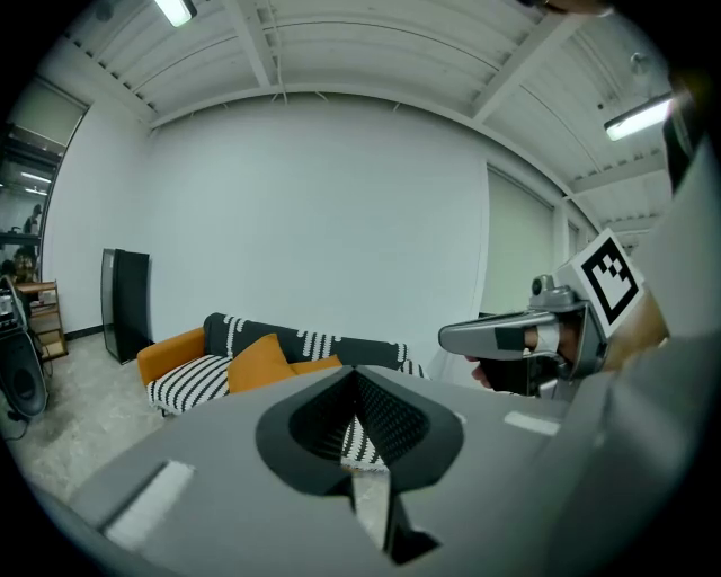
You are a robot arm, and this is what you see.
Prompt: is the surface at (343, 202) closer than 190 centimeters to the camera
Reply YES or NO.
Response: YES.

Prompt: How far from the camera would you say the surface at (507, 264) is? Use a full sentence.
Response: In camera coordinates, the surface at (507, 264) has a depth of 142.3 centimeters.

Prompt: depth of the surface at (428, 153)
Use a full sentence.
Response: Relative to the camera, the surface at (428, 153) sits at a depth of 118.6 centimeters.

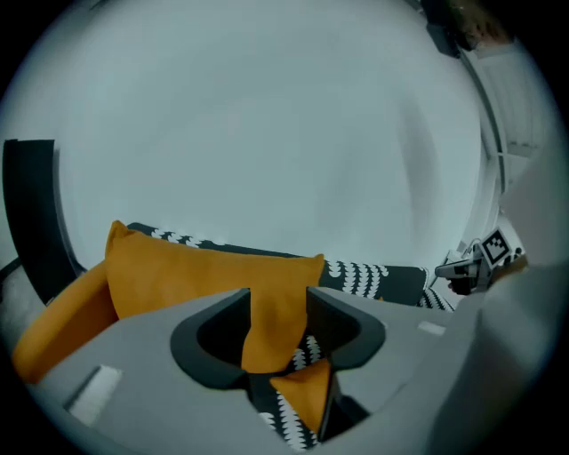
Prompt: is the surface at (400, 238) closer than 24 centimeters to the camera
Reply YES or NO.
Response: NO.

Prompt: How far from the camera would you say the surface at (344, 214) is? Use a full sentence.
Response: In camera coordinates, the surface at (344, 214) has a depth of 43.0 centimeters.

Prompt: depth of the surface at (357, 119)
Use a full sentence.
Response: Relative to the camera, the surface at (357, 119) sits at a depth of 32.4 centimeters.

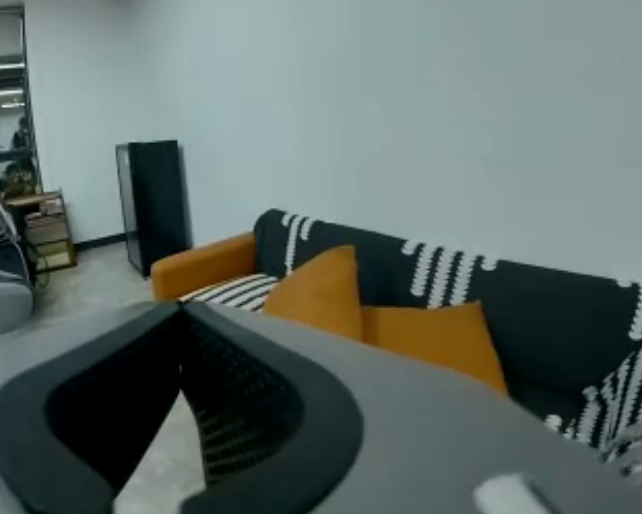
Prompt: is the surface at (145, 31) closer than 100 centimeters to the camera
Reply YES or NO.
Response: NO.

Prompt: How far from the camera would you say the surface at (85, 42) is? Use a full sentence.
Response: In camera coordinates, the surface at (85, 42) has a depth of 176.2 centimeters.

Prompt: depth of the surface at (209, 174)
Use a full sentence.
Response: Relative to the camera, the surface at (209, 174) sits at a depth of 187.1 centimeters.

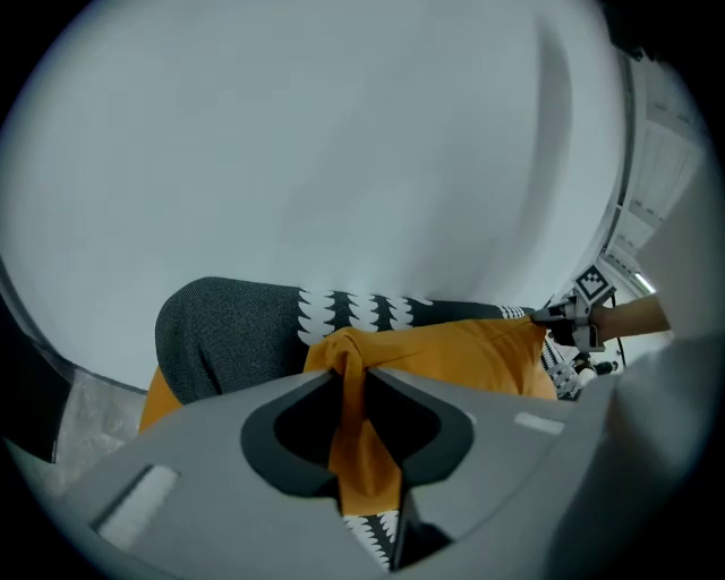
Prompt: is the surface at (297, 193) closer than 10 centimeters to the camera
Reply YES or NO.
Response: NO.

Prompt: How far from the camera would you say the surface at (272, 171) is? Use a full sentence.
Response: In camera coordinates, the surface at (272, 171) has a depth of 13.9 centimeters.

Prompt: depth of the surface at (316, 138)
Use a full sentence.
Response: Relative to the camera, the surface at (316, 138) sits at a depth of 13.3 centimeters.

